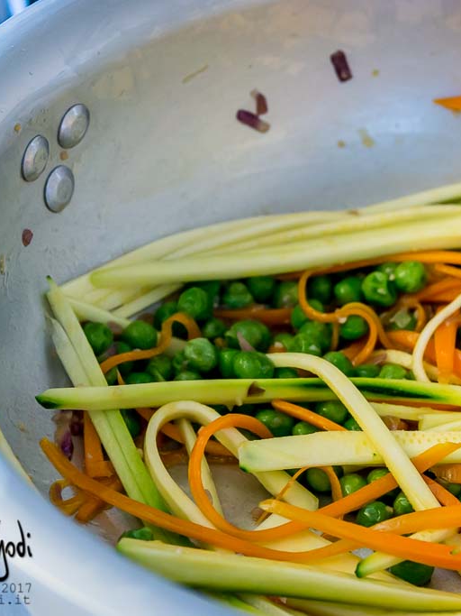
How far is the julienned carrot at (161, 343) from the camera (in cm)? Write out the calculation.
Edges: (99, 367), (196, 323)
Actual size: about 2.6 cm
Size in the image = sqrt((196 - 99)^2 + (367 - 323)^2) = 107 px
Focal length: about 1960 px
Distance = focal length * actual size / size in the image = 1960 * 2.6 / 107 = 47.6 cm
